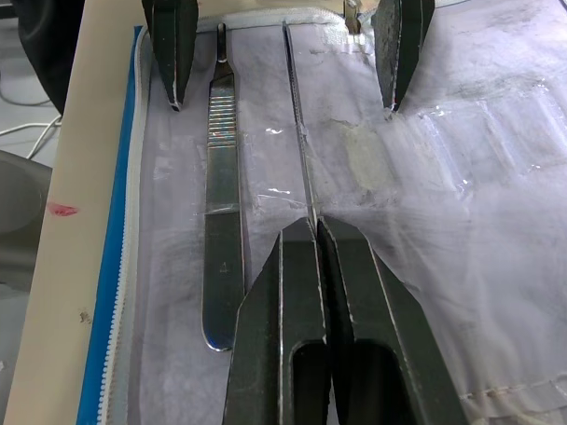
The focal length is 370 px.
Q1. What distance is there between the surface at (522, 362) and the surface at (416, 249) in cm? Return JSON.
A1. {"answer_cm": 3.4}

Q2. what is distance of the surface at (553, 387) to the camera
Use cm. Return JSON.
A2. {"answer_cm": 8.0}

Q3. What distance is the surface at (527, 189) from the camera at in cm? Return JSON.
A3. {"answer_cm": 10.3}

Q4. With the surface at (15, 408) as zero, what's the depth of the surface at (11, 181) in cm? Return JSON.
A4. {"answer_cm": 16.3}

